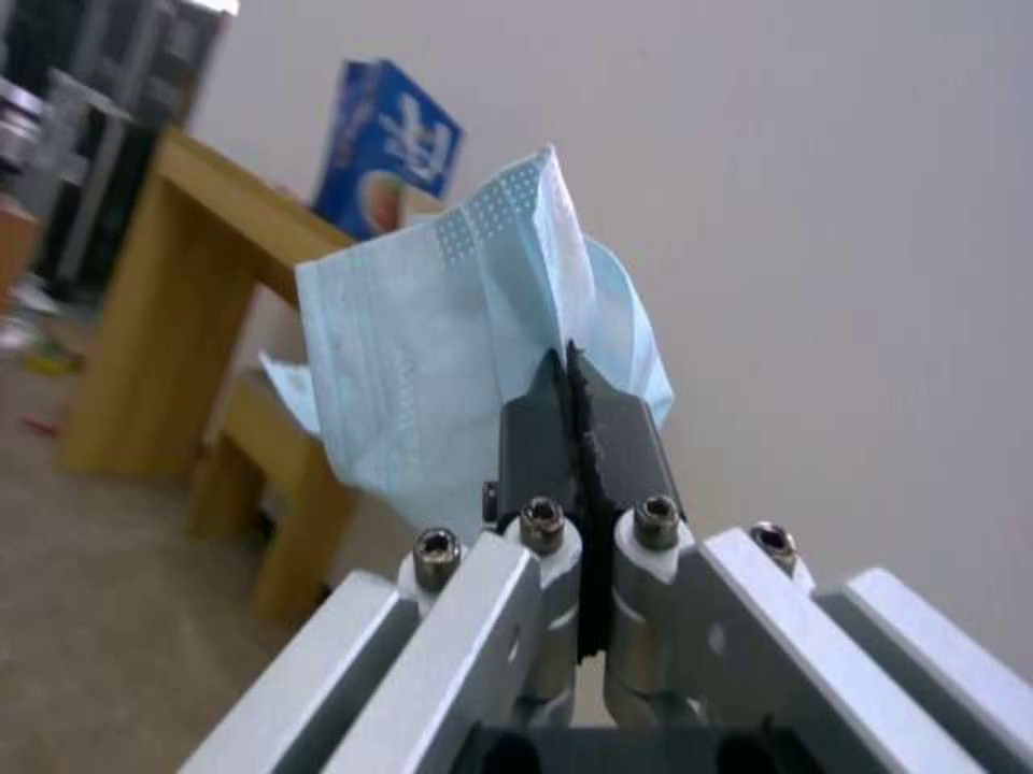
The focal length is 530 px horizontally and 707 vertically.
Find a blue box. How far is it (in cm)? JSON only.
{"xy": [388, 139], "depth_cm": 110.4}
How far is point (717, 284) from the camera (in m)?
1.101
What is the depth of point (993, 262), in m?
0.899
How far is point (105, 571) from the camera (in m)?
1.209
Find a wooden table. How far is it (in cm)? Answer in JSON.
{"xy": [172, 282], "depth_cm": 146.2}
